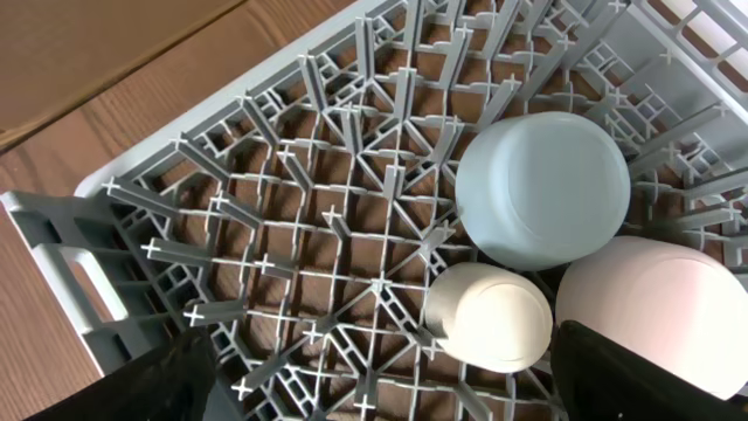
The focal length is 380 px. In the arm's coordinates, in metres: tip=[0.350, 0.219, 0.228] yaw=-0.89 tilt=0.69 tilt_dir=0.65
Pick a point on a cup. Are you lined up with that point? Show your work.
Cup: pixel (491, 318)
Going straight down, the gripper lands at: (367, 315)
Offset right in the image ~ 0.072 m
Offset up in the image ~ 0.002 m
Image right, in the arm's axes = (cos(yaw), sin(yaw)) = (cos(-0.89), sin(-0.89)) = (0.629, -0.777)
Image up, in the arm's axes = (-sin(yaw), cos(yaw)) = (0.777, 0.629)
Move = offset right * image right + offset up * image up = 0.072 * (0.629, -0.777) + 0.002 * (0.777, 0.629) = (0.047, -0.055) m
New position = tip + move = (0.350, 0.219) + (0.047, -0.055) = (0.397, 0.164) m
Length of the move = sqrt(0.047**2 + (-0.055)**2) = 0.072 m
Lined up (within 0.02 m)? 0.072 >= 0.02, so no
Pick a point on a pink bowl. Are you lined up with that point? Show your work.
Pink bowl: pixel (660, 310)
Going straight down, the gripper lands at: (367, 315)
Offset right in the image ~ 0.182 m
Offset up in the image ~ 0.007 m
Image right, in the arm's axes = (cos(yaw), sin(yaw)) = (cos(-0.89), sin(-0.89)) = (0.629, -0.777)
Image up, in the arm's axes = (-sin(yaw), cos(yaw)) = (0.777, 0.629)
Move = offset right * image right + offset up * image up = 0.182 * (0.629, -0.777) + 0.007 * (0.777, 0.629) = (0.120, -0.137) m
New position = tip + move = (0.350, 0.219) + (0.120, -0.137) = (0.470, 0.082) m
Length of the move = sqrt(0.120**2 + (-0.137)**2) = 0.182 m
Lined up (within 0.02 m)? 0.182 >= 0.02, so no
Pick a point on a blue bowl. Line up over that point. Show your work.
Blue bowl: pixel (544, 186)
Going straight down, the gripper lands at: (367, 315)
Offset right in the image ~ 0.113 m
Offset up in the image ~ 0.085 m
Image right, in the arm's axes = (cos(yaw), sin(yaw)) = (cos(-0.89), sin(-0.89)) = (0.629, -0.777)
Image up, in the arm's axes = (-sin(yaw), cos(yaw)) = (0.777, 0.629)
Move = offset right * image right + offset up * image up = 0.113 * (0.629, -0.777) + 0.085 * (0.777, 0.629) = (0.137, -0.034) m
New position = tip + move = (0.350, 0.219) + (0.137, -0.034) = (0.487, 0.185) m
Length of the move = sqrt(0.137**2 + (-0.034)**2) = 0.141 m
Lined up before the move (within 0.02 m)? 0.141 >= 0.02, so no
